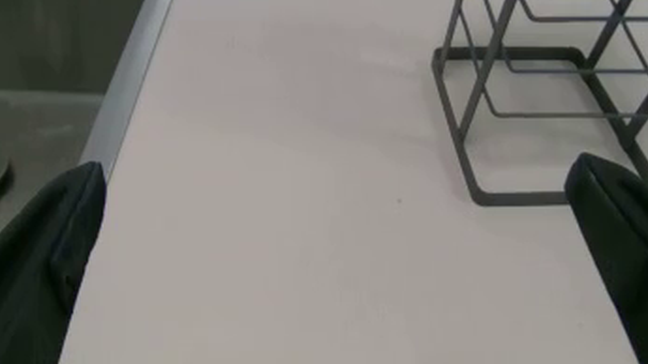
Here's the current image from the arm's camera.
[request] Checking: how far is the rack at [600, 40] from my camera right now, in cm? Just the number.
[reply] 43.9
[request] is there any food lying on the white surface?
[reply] no, there's no food on it.
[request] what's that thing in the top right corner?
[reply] it's a dark grey wire rack.
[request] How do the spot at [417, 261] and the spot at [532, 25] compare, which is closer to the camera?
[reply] spot at [417, 261]
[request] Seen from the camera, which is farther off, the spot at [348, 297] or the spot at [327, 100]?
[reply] spot at [327, 100]
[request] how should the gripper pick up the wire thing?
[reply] pinch one of its bars gently and lift straight up
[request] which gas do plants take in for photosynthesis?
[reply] carbon dioxide
